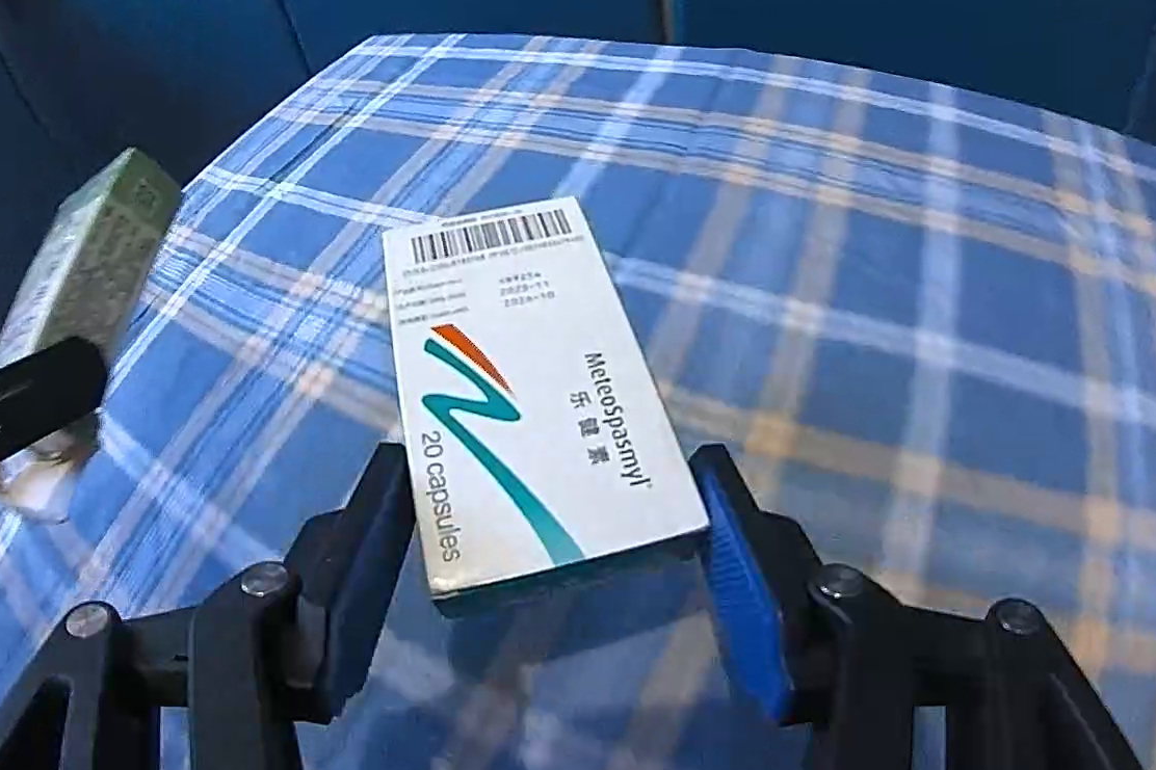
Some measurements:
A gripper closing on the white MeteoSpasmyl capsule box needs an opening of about 0.05 m.
